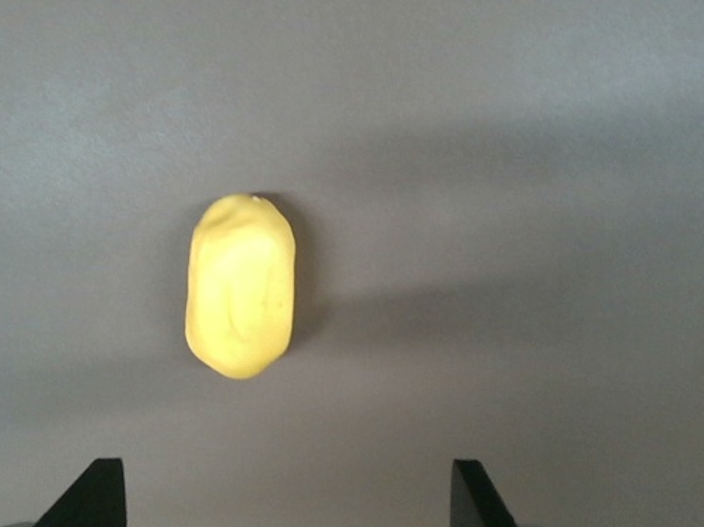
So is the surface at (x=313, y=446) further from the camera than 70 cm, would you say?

no

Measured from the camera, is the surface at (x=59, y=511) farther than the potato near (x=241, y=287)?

no

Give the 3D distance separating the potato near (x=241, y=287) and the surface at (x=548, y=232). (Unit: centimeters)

15.9 cm

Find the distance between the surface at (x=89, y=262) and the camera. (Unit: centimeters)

28.5 cm

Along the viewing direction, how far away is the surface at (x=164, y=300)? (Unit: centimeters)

29.1 cm

